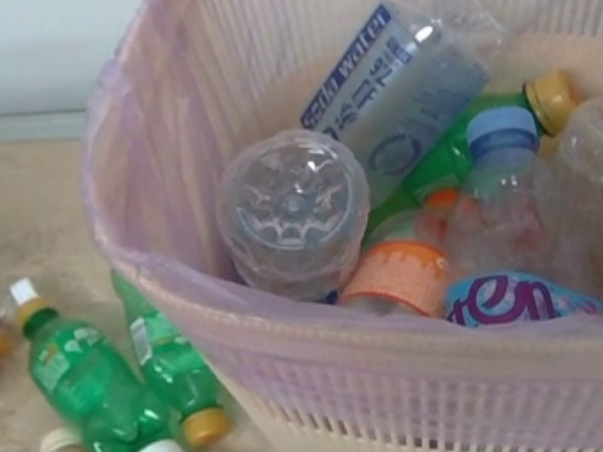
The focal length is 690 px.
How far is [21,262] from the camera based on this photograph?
0.605 m

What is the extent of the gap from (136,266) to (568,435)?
0.141 meters

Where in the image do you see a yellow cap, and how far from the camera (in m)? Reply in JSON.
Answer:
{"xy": [551, 101], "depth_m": 0.367}

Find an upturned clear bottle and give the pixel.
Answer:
(292, 210)

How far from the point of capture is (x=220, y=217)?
27.9 cm

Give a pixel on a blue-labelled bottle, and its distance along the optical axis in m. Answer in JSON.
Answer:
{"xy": [380, 78], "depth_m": 0.338}

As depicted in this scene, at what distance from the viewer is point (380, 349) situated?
0.177 metres

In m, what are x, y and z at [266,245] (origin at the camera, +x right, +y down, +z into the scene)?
(-0.014, 0.008, 0.269)

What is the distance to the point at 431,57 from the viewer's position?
33.2cm

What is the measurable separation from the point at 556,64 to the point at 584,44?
16mm

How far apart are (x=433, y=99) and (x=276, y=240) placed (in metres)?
0.124

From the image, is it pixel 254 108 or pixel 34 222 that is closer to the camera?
pixel 254 108

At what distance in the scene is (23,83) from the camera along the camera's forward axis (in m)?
0.788

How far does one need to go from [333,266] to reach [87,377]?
254 millimetres

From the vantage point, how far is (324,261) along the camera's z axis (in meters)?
0.277

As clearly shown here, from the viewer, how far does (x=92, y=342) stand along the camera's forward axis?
479mm

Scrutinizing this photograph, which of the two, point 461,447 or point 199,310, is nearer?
point 199,310

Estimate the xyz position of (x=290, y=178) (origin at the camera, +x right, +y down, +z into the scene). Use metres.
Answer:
(-0.005, -0.019, 0.278)

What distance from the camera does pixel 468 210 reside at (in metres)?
0.326

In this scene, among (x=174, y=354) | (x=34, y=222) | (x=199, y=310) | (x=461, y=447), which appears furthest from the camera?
(x=34, y=222)

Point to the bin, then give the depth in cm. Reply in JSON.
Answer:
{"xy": [424, 379], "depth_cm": 19.6}
